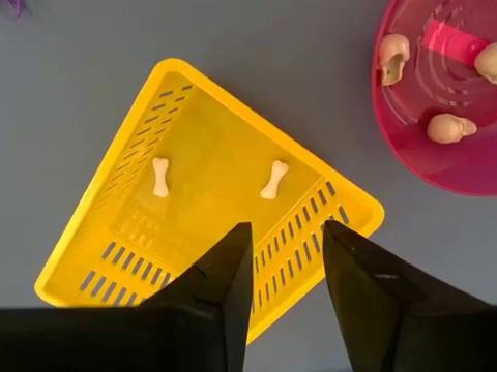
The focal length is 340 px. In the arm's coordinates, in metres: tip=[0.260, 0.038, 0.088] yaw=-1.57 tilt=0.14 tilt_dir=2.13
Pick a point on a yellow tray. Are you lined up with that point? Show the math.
Yellow tray: pixel (226, 196)
Going straight down, the gripper lands at: (295, 150)
Error right in the image ≈ -0.040 m
Error up in the image ≈ -0.031 m
Image right, in the arm's axes = (cos(yaw), sin(yaw)) = (cos(-1.57), sin(-1.57)) = (0.001, -1.000)
Image up, in the arm's axes = (-sin(yaw), cos(yaw)) = (1.000, 0.001)
Move = error right · image right + error up · image up = -0.040 · (0.001, -1.000) + (-0.031) · (1.000, 0.001) = (-0.031, 0.040) m
Goal = tip + move = (0.260, 0.038) + (-0.031, 0.040) = (0.229, 0.078) m
Distance to move = √((-0.031)² + 0.040²) = 0.051 m
Lined up (within 0.02 m)? 0.051 ≥ 0.02, so no
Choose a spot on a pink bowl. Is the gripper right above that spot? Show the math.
Pink bowl: pixel (463, 94)
Going straight down, the gripper lands at: (295, 150)
Error right in the image ≈ 0.084 m
Error up in the image ≈ 0.033 m
Image right, in the arm's axes = (cos(yaw), sin(yaw)) = (cos(-1.57), sin(-1.57)) = (0.001, -1.000)
Image up, in the arm's axes = (-sin(yaw), cos(yaw)) = (1.000, 0.001)
Move = error right · image right + error up · image up = 0.084 · (0.001, -1.000) + 0.033 · (1.000, 0.001) = (0.033, -0.084) m
Goal = tip + move = (0.260, 0.038) + (0.033, -0.084) = (0.293, -0.046) m
Distance to move = √(0.033² + (-0.084)²) = 0.090 m
Lined up (within 0.02 m)? 0.090 ≥ 0.02, so no
